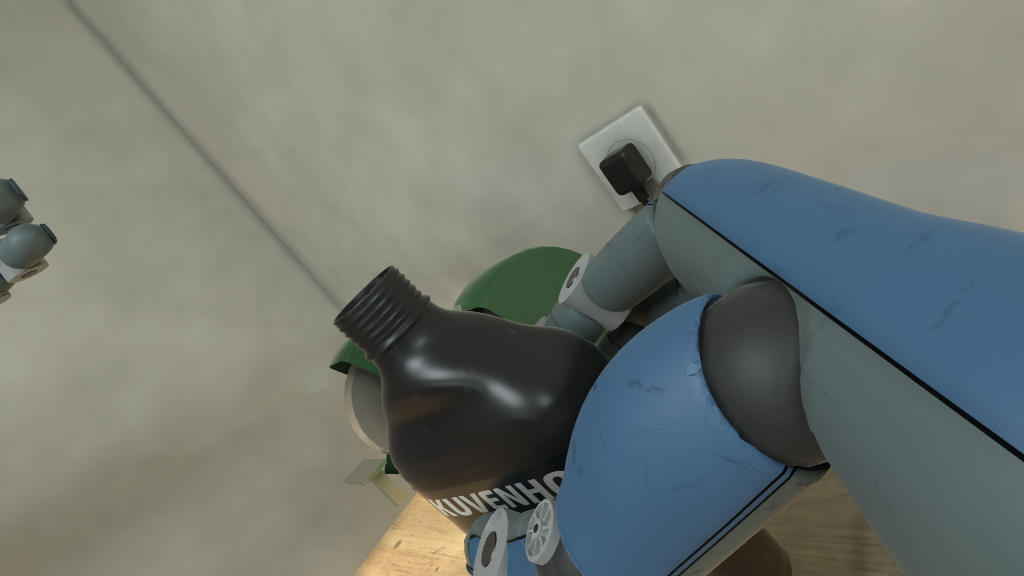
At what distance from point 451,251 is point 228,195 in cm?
51.3

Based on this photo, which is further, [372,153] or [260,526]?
[260,526]

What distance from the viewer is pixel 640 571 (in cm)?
12.8

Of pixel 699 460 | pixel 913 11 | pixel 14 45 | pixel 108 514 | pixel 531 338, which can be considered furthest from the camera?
pixel 14 45

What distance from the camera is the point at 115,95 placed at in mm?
970

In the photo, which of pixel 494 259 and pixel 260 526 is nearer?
pixel 494 259

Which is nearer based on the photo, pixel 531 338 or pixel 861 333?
pixel 861 333

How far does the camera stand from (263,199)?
1.020 meters

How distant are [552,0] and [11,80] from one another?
0.917 m

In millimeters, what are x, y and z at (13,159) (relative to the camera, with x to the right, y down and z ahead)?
(-766, -198, 864)

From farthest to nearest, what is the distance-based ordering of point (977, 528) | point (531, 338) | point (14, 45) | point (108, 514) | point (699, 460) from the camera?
point (14, 45) → point (108, 514) → point (531, 338) → point (699, 460) → point (977, 528)

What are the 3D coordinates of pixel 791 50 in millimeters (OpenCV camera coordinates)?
(208, -177, 418)

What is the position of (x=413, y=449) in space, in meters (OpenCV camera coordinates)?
(-0.042, 0.068, 0.238)

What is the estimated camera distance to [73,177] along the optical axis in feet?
2.968

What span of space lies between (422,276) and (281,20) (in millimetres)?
394

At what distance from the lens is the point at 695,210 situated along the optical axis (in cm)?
15.6

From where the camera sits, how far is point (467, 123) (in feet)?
2.094

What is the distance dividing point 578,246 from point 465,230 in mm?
173

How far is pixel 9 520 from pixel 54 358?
223 millimetres

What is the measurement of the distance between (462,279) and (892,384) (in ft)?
2.505

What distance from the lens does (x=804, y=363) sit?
0.322 ft

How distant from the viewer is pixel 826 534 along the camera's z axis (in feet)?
1.095

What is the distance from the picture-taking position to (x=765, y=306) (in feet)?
0.358
